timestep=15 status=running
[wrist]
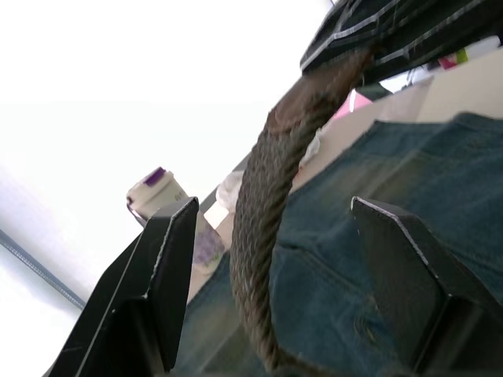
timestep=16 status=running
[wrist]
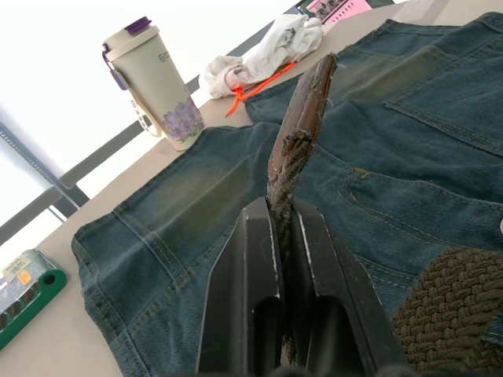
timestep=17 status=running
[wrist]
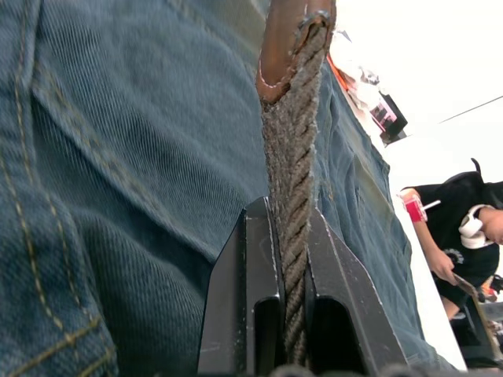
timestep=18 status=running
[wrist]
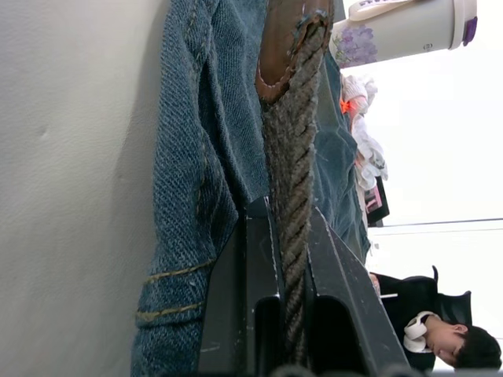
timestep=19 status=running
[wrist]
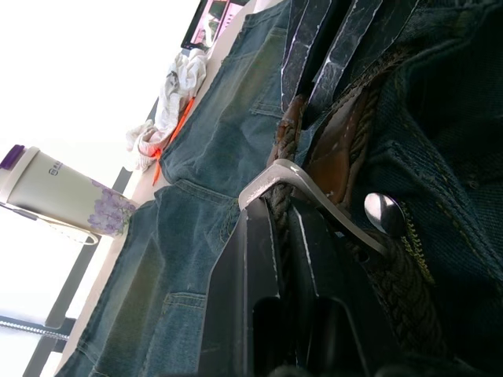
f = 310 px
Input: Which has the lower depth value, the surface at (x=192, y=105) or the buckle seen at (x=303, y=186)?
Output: Should be the buckle seen at (x=303, y=186).
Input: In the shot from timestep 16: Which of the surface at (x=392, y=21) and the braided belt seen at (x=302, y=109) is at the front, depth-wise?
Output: The closer one is the braided belt seen at (x=302, y=109).
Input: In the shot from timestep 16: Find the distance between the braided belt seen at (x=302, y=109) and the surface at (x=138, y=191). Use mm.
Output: Looks like 384 millimetres.
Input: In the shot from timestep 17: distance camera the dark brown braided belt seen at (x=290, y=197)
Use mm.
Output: 62 millimetres.
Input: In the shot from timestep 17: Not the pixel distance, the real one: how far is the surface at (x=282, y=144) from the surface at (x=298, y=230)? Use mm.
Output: Roughly 19 millimetres in a straight line.
